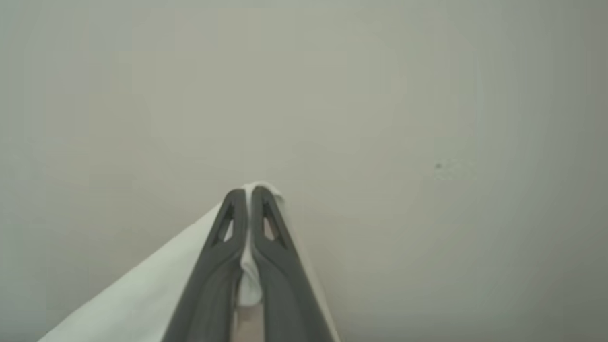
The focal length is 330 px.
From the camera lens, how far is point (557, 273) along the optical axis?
0.498m

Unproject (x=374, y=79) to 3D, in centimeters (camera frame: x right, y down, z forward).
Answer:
(8.2, -10.9, 40.7)

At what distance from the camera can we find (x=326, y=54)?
0.398 metres

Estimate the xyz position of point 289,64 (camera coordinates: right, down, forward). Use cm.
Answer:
(-1.9, -12.8, 40.0)

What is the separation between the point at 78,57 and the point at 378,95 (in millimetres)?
384

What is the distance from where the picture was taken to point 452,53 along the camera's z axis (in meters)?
0.401

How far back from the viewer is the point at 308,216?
1.515 feet

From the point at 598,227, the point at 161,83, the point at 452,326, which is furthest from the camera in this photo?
the point at 452,326

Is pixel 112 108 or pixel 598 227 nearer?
pixel 112 108

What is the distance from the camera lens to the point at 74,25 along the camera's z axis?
1.251ft

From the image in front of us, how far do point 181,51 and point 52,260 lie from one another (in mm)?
412

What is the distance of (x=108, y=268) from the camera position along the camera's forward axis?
49.0cm

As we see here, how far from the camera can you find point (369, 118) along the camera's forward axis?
421mm

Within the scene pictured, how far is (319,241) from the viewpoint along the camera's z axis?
47.5cm

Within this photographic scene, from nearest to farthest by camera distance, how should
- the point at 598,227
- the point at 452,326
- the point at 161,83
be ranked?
the point at 161,83 < the point at 598,227 < the point at 452,326

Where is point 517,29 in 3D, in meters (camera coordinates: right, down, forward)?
(0.234, -0.156, 0.393)

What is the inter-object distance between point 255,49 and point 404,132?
0.690 feet

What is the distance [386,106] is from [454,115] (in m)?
0.083

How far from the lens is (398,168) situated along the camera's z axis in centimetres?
44.2

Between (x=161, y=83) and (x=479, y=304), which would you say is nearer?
(x=161, y=83)

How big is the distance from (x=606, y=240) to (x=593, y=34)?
0.279 meters

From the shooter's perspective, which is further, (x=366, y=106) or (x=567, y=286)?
(x=567, y=286)

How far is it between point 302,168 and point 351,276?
0.613 feet
